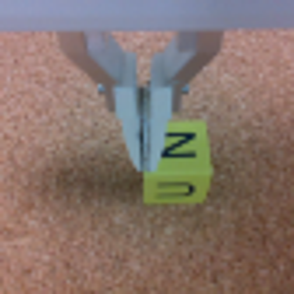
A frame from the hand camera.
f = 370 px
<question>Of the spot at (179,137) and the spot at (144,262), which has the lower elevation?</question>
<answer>The spot at (144,262)</answer>
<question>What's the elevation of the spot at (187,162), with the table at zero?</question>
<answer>Approximately 3.9 cm</answer>
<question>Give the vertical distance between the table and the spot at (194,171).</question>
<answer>Approximately 3.9 cm</answer>
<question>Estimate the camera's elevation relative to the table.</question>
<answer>Approximately 19.3 cm</answer>
